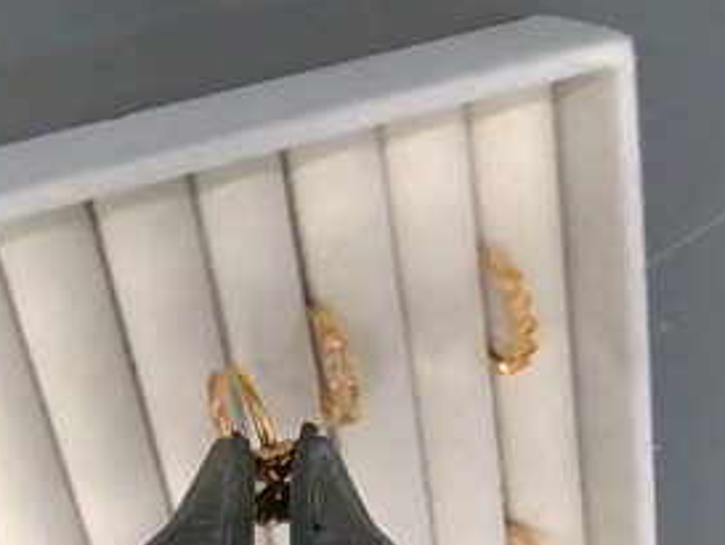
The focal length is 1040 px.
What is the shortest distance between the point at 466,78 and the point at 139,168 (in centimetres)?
4.9

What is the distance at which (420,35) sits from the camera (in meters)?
0.177

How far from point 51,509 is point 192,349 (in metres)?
0.035

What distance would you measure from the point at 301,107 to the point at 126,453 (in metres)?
0.063

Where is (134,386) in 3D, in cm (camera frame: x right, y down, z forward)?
(-3.6, 1.8, 16.4)

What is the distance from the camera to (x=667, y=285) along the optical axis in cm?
21.3

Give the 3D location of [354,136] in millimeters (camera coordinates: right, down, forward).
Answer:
(-1, -21, 161)

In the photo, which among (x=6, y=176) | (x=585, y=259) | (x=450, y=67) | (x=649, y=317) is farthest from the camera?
(x=649, y=317)

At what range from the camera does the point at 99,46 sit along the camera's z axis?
15.9 centimetres

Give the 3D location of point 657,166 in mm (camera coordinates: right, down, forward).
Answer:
(56, -20, 202)

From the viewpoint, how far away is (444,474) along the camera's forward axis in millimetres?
190

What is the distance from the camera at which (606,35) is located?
16.0 cm

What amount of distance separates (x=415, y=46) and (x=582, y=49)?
3.1cm

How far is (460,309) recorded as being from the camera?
17.9 cm

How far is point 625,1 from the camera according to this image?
189 millimetres

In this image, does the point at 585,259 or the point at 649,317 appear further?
the point at 649,317

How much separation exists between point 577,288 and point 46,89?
0.095 m

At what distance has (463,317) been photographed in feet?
0.591

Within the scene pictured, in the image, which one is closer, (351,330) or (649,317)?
(351,330)

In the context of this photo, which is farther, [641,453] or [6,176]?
[641,453]

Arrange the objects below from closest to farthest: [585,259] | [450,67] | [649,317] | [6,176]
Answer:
[6,176] < [450,67] < [585,259] < [649,317]

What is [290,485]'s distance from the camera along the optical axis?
12.3cm

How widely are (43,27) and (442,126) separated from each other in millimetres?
63
